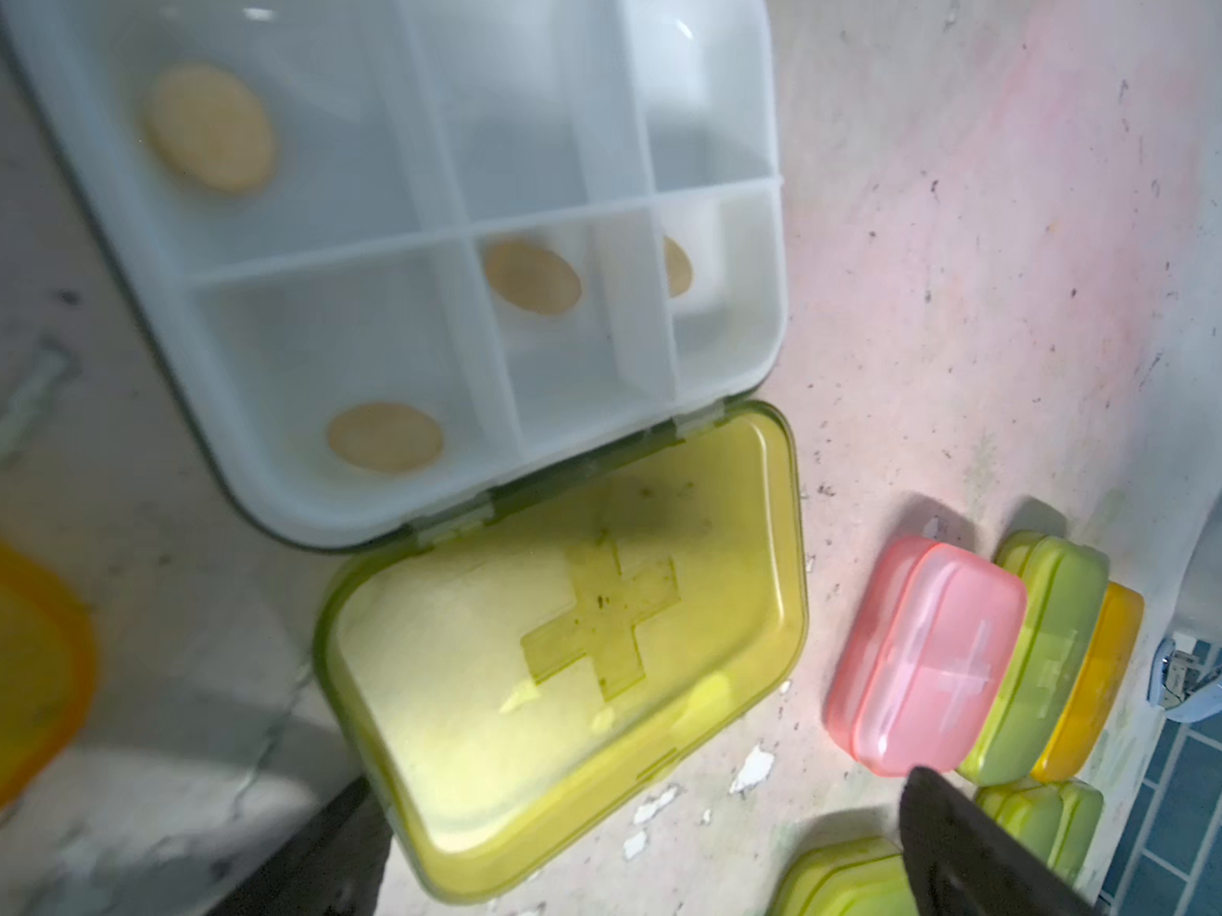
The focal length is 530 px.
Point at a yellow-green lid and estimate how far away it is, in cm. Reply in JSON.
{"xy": [538, 652], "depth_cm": 10.7}
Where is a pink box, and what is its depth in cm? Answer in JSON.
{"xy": [937, 626], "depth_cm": 15.8}
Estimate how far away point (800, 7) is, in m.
0.105
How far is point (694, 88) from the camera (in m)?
0.097
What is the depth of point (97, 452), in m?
0.065
